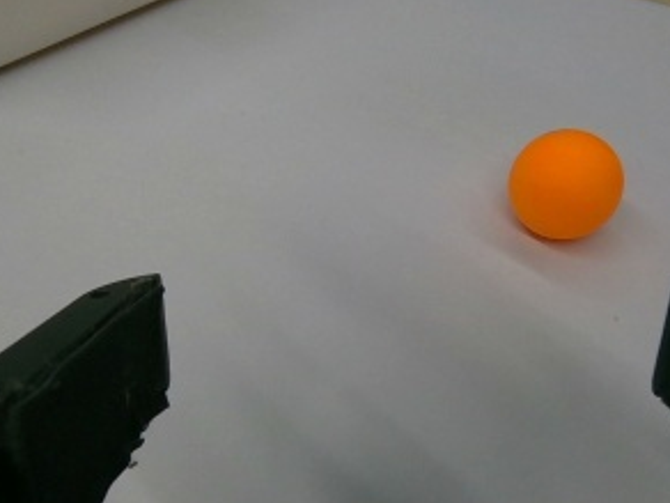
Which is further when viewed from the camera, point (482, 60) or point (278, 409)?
point (482, 60)

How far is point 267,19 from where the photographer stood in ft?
1.02

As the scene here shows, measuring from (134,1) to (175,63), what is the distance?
0.205 feet

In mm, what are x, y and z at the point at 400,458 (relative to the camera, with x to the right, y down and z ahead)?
(19, 59, 142)

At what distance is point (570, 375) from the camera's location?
0.15 metres

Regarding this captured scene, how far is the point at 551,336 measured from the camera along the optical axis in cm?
16.1

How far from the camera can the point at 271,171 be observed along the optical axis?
0.22m

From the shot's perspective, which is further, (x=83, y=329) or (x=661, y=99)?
(x=661, y=99)

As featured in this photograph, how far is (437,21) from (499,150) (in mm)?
123

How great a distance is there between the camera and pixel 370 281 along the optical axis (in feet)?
0.59

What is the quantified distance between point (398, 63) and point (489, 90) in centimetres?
5.4

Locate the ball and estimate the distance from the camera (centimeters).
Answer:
(567,184), 16.8 centimeters

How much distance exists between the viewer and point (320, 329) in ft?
0.56

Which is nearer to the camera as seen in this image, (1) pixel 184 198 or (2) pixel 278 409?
(2) pixel 278 409

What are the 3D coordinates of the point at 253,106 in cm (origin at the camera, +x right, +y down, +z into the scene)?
(-4.1, -7.3, 25.4)

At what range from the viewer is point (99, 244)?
0.20 m

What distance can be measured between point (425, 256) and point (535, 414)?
67mm

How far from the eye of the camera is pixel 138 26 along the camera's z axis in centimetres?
31.5
